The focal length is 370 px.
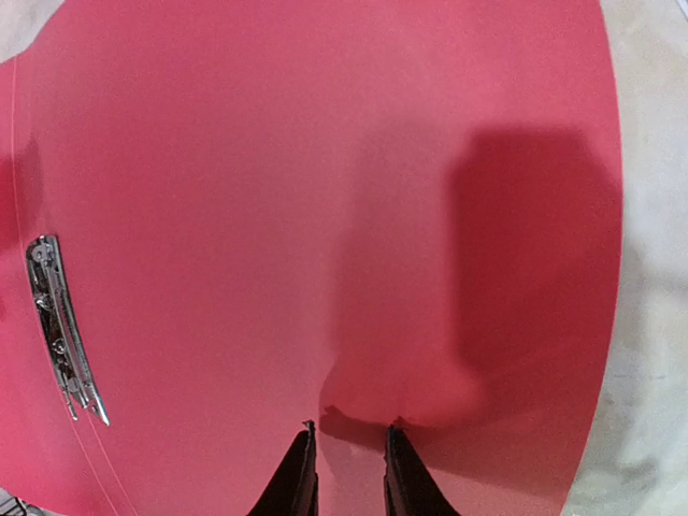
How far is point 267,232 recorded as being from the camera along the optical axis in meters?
0.101

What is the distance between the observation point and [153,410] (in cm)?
14.3

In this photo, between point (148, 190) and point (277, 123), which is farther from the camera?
point (148, 190)

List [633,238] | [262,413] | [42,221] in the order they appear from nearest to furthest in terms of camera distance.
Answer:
1. [633,238]
2. [262,413]
3. [42,221]

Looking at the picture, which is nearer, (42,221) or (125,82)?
(125,82)

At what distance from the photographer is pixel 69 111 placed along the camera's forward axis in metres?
0.136

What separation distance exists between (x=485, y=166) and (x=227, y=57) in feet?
0.266

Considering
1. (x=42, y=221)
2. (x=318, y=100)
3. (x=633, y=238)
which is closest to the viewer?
(x=633, y=238)

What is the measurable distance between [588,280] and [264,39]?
10.6cm

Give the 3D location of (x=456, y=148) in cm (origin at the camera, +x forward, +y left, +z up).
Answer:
(7.8, -2.5, 2.4)

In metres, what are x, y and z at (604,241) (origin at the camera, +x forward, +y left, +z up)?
(0.069, -0.059, 0.003)

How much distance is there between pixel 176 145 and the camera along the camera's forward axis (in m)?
0.110

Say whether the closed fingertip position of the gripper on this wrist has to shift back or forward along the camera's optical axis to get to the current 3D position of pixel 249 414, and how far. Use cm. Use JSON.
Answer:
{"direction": "forward", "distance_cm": 2.4}

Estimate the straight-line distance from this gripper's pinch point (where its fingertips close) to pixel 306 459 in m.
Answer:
0.018

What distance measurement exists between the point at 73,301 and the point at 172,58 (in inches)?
5.37

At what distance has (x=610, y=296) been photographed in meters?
0.069

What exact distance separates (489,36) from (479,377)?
0.083m

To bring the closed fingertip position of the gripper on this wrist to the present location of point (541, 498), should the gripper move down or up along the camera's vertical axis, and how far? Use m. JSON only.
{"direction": "down", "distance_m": 0.020}

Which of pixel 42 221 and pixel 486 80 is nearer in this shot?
pixel 486 80

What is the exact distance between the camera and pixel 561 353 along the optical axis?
7.6 centimetres

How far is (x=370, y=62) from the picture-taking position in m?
0.082

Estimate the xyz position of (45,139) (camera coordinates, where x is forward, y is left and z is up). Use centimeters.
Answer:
(15.1, 16.9, 6.6)

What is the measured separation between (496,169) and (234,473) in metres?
0.144

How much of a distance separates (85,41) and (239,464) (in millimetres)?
201

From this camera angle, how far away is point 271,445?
116 millimetres

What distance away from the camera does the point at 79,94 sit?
131mm

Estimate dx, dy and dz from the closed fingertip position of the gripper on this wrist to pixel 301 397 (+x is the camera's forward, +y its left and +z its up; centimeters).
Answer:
(1.3, 1.5, 1.0)
